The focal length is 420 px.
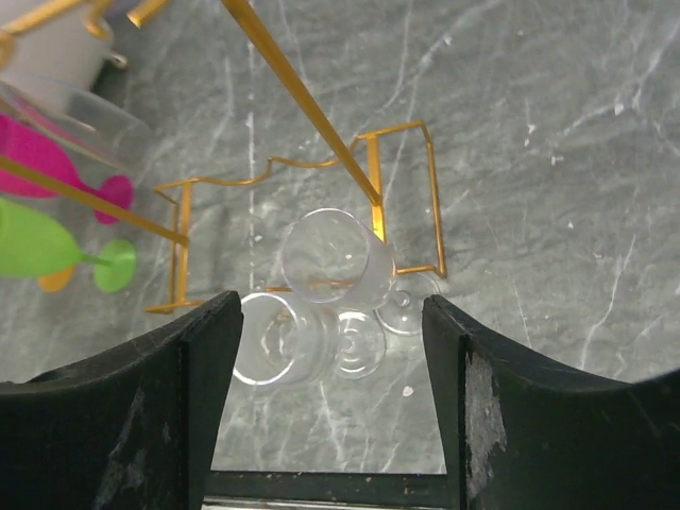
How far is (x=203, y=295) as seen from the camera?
0.509 m

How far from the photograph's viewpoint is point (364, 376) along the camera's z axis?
1.368 feet

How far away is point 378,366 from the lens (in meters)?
0.415

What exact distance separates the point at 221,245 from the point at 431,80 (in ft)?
1.035

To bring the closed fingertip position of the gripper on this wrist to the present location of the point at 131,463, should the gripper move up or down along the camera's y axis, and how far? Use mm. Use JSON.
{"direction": "down", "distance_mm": 19}

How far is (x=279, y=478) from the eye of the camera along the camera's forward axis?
1.403 feet

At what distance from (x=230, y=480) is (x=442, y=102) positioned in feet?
1.545

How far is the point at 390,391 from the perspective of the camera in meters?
0.405

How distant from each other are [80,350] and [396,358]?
1.427ft

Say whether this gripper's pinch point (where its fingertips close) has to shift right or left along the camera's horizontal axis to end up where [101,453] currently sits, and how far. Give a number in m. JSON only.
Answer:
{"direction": "left", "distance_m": 0.034}

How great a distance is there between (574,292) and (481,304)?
80mm

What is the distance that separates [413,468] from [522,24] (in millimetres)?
467

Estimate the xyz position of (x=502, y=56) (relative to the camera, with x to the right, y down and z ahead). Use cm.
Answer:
(16.6, -21.0, 44.7)

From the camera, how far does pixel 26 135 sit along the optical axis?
1.501ft

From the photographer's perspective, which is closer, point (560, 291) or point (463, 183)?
point (560, 291)

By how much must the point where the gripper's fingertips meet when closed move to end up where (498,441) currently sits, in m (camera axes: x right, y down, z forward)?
(0.032, 0.019, -0.071)

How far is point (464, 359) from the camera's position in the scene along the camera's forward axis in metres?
0.100

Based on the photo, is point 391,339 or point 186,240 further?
point 186,240

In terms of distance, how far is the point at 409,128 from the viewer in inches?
18.27

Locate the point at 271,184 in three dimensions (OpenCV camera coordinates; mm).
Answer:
(-93, -83, 511)

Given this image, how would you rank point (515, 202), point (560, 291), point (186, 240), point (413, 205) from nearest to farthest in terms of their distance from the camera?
point (560, 291)
point (515, 202)
point (413, 205)
point (186, 240)

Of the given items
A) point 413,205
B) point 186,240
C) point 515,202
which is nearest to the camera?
point 515,202

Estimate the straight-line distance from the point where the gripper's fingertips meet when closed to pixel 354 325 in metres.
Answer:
0.289

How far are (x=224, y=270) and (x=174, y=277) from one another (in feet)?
0.246

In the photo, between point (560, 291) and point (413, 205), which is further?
point (413, 205)

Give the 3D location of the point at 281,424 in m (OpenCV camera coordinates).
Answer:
(-0.070, 0.180, 0.436)

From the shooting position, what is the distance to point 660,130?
0.377 meters
